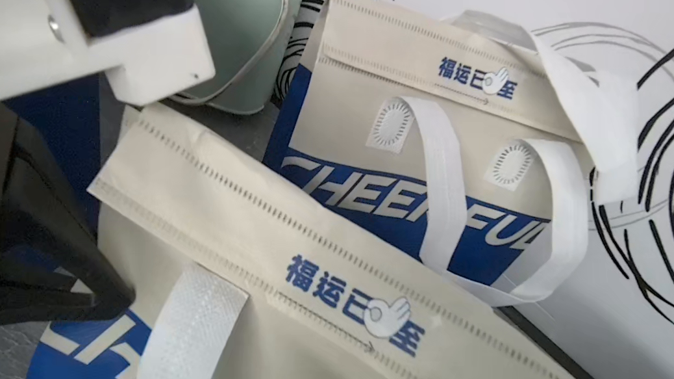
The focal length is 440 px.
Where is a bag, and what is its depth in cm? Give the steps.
Location: (457, 209)
Opposite edges: (300, 64), (587, 206)
Size in the image = sqrt((587 - 300)^2 + (206 - 64)^2) = 320 px
Actual size ≈ 17.9 cm
Distance from the camera = focal length * actual size / size in the image = 440 * 17.9 / 320 = 24.6 cm
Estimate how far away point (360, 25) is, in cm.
22.7
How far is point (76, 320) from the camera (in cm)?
17.7
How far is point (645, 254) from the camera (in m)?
0.422
